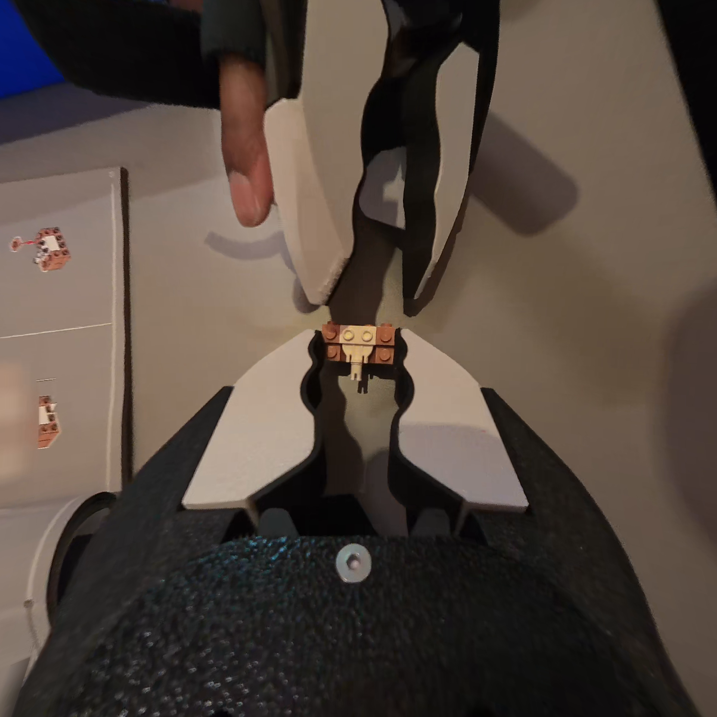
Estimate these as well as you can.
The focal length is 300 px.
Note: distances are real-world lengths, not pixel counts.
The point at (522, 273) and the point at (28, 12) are 191 mm apart.
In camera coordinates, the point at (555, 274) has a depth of 159 mm.
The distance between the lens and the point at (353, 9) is 77 mm.
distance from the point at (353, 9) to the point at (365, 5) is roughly 5 mm
